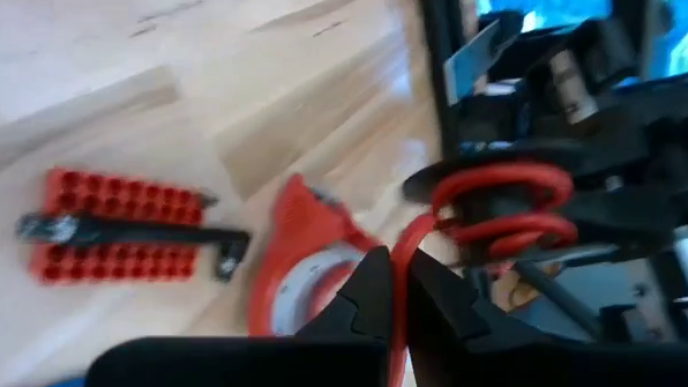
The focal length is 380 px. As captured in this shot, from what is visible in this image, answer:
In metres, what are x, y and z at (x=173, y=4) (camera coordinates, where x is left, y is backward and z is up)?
(0.083, -0.184, 0.093)

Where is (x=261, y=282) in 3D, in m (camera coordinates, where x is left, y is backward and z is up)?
(0.051, -0.232, -0.055)

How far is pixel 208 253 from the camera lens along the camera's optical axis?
21.3 cm

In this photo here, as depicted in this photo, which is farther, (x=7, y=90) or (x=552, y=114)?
(x=552, y=114)

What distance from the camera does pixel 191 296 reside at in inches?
8.19

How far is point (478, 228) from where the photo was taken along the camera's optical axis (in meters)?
0.127

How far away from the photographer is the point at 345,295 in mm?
70

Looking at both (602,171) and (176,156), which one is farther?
(176,156)

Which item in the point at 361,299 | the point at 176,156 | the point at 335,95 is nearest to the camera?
the point at 361,299

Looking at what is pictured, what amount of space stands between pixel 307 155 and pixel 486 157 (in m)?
0.162

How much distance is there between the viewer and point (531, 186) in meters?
0.132

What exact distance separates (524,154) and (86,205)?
0.169 m

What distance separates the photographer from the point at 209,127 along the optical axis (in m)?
0.207

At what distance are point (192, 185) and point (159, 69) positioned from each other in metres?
0.060

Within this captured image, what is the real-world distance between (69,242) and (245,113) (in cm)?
11.5

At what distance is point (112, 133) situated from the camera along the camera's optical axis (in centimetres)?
16.9

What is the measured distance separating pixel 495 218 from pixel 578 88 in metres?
0.131

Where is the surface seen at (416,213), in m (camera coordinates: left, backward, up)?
(-0.081, -0.420, -0.022)

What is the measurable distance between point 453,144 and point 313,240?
0.852 ft

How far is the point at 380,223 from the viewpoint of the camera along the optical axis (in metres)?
0.363

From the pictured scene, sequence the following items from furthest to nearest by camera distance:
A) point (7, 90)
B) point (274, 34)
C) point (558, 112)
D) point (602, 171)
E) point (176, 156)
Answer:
point (274, 34), point (558, 112), point (176, 156), point (602, 171), point (7, 90)

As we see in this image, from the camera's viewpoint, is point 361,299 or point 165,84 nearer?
point 361,299

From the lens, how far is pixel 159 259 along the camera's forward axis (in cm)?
17.7
